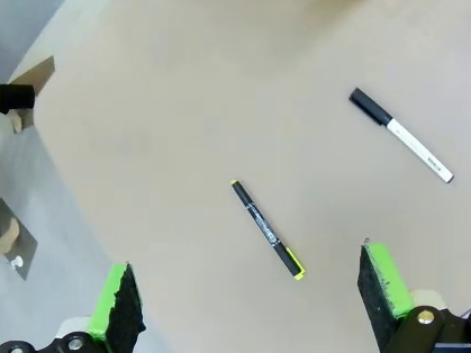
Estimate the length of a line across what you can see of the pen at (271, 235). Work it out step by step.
Physical size: about 13.4 cm
Opposite edges: (233, 181), (301, 276)
Size in pixels = sqrt((301 - 233)^2 + (276 - 181)^2) = 117 px
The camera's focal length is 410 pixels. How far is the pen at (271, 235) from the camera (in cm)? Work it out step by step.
Depth = focal length * physical size / size in pixels = 410 * 13.4 / 117 = 47.0 cm
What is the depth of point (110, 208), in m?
0.553
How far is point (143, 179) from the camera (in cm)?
52.9
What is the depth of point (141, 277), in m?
0.532
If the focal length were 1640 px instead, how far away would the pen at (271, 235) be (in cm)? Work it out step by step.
Depth = focal length * physical size / size in pixels = 1640 * 13.4 / 117 = 187.8 cm
